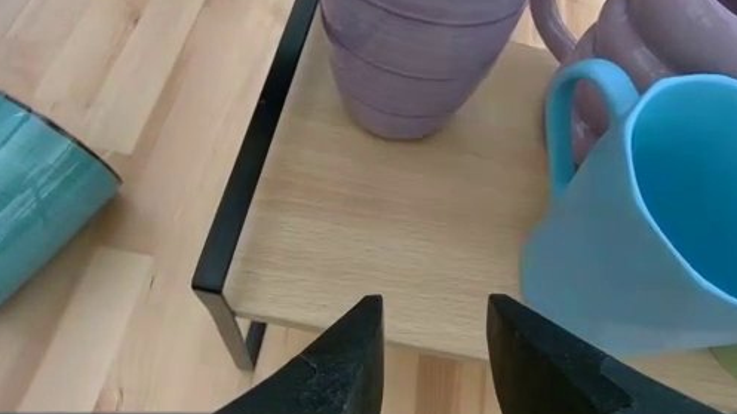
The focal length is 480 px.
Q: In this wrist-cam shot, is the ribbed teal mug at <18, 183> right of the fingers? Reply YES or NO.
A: NO.
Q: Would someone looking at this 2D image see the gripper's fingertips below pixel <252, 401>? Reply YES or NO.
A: NO.
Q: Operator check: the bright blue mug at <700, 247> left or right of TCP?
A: Right.
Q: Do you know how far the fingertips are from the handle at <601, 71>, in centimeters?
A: Approx. 12.3 centimeters.
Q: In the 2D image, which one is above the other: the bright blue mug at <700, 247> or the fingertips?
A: The bright blue mug at <700, 247>.
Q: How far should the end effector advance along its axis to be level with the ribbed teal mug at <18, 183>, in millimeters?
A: Approx. 168 millimeters.
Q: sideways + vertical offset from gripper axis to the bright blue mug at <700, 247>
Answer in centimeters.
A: Right 12.3 centimeters, down 2.5 centimeters.
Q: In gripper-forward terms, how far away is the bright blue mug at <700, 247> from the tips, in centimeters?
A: Approx. 9.7 centimeters.
